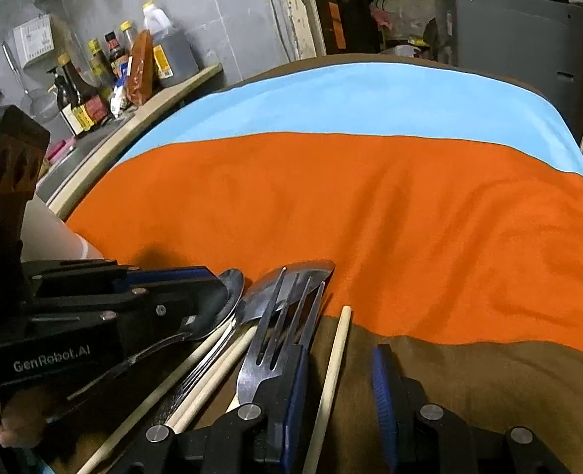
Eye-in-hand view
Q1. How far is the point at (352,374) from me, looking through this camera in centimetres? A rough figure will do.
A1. 11 centimeters

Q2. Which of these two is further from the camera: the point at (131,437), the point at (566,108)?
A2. the point at (566,108)

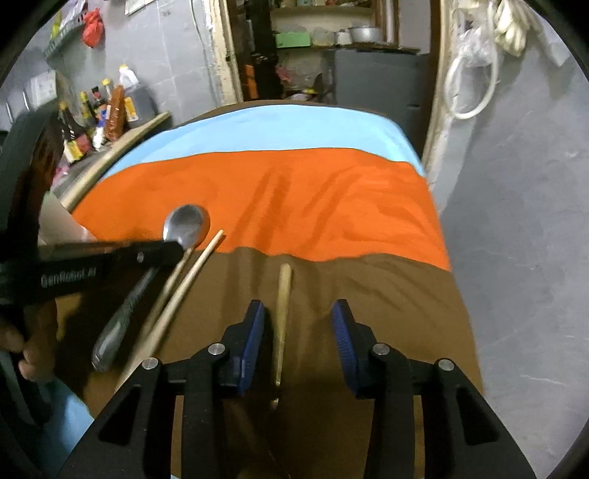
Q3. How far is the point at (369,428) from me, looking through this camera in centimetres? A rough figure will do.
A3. 8 centimeters

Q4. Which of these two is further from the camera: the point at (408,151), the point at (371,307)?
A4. the point at (408,151)

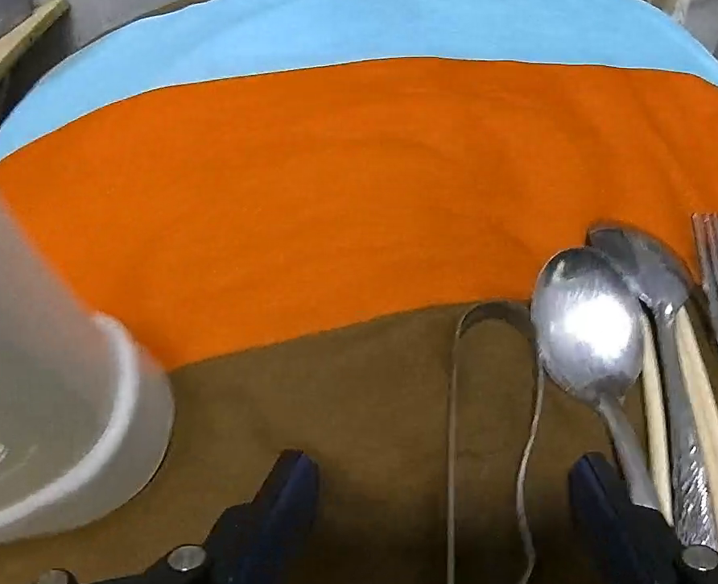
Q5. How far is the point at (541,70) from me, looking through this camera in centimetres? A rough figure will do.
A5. 23 centimeters

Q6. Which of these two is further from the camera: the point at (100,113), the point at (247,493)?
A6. the point at (100,113)

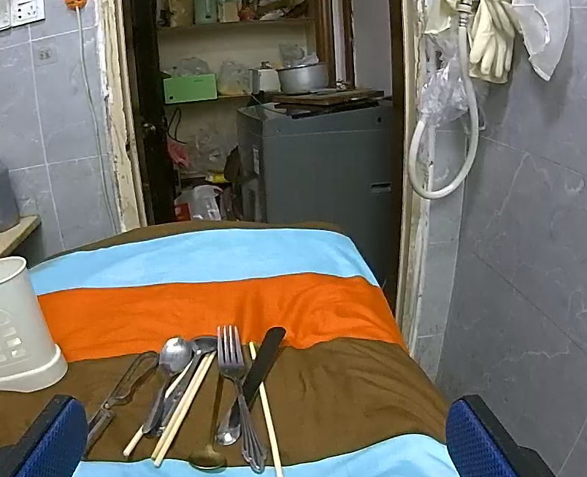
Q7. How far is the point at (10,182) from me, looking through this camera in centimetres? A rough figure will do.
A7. 91 centimeters

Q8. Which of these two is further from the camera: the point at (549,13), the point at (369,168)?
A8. the point at (369,168)

